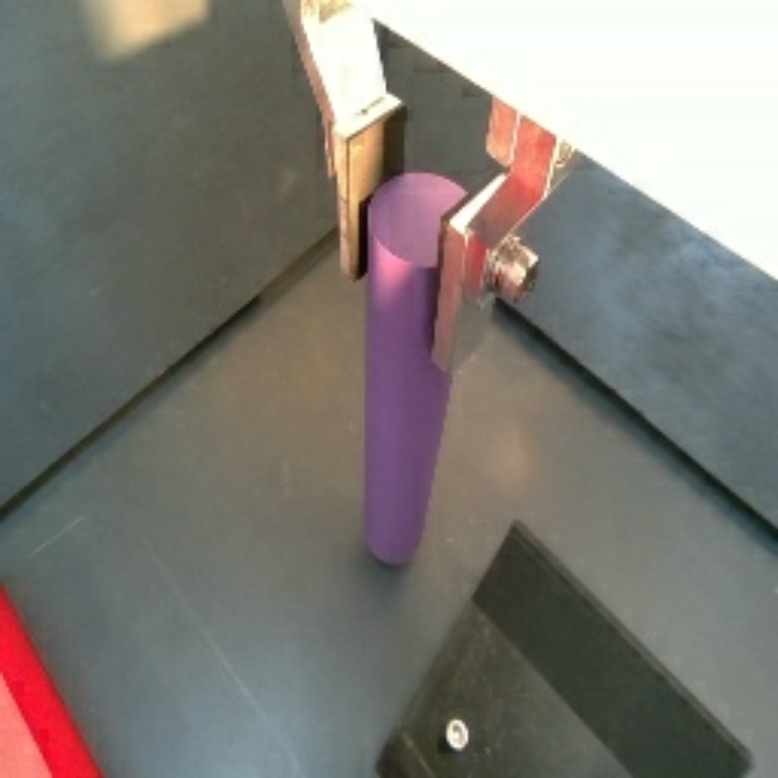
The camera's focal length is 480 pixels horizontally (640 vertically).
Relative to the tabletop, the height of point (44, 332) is 45 millimeters.
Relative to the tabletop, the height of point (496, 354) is 0 millimeters.
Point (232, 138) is 64 millimeters above the tabletop.
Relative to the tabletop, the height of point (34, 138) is 95 millimeters.
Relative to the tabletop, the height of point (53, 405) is 24 millimeters.
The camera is 253 millimeters above the tabletop.
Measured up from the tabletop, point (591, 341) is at 20 millimeters.
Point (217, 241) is 35 millimeters above the tabletop.
